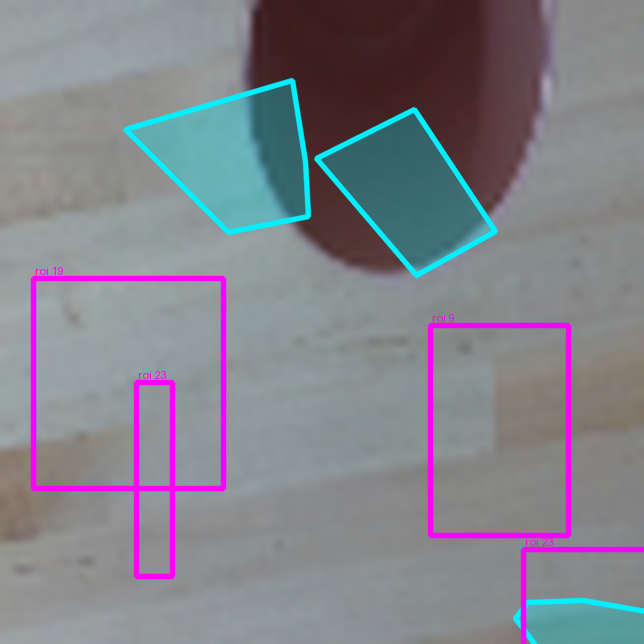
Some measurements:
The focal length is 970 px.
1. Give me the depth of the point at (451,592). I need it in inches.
17.3
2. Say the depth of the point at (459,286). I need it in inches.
15.0
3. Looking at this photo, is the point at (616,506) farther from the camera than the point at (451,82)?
Yes.
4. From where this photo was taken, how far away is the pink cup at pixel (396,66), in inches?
13.0
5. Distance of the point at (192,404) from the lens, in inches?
15.6
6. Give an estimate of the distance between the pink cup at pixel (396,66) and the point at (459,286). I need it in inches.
3.1
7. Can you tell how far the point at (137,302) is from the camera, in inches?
14.8
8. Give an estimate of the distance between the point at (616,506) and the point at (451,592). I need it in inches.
3.0
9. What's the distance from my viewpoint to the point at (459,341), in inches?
15.3
